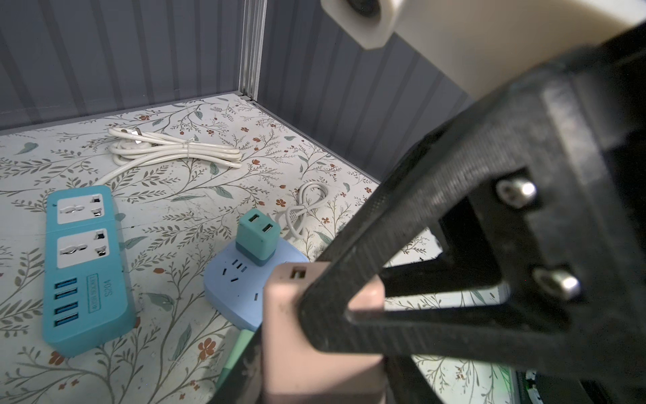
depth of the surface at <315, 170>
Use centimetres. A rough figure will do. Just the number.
47
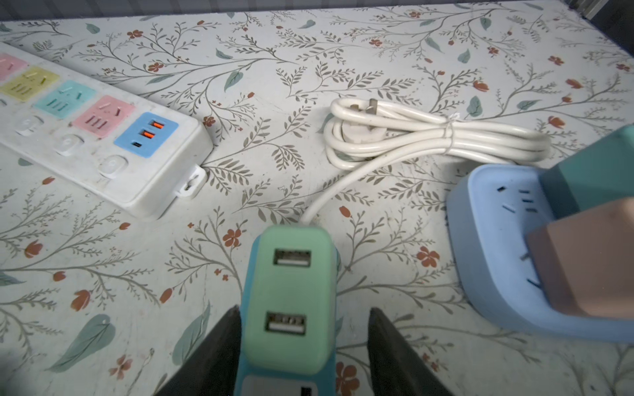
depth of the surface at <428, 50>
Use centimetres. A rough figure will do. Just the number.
27
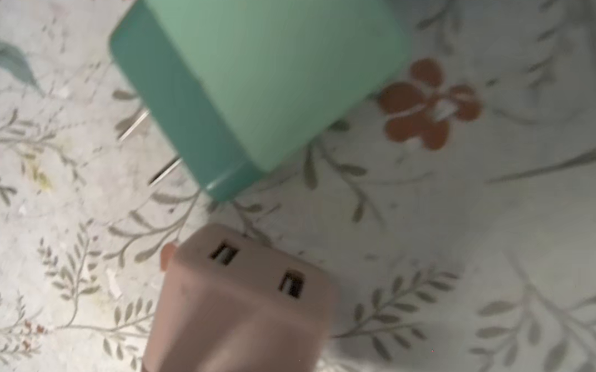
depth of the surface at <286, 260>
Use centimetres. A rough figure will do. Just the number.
10
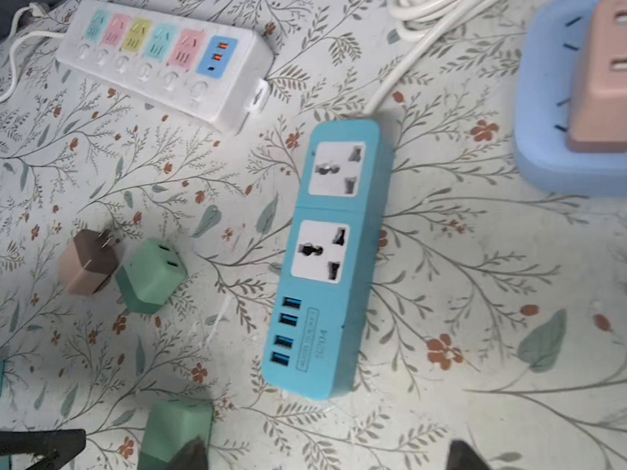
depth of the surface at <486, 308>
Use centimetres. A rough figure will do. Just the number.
20
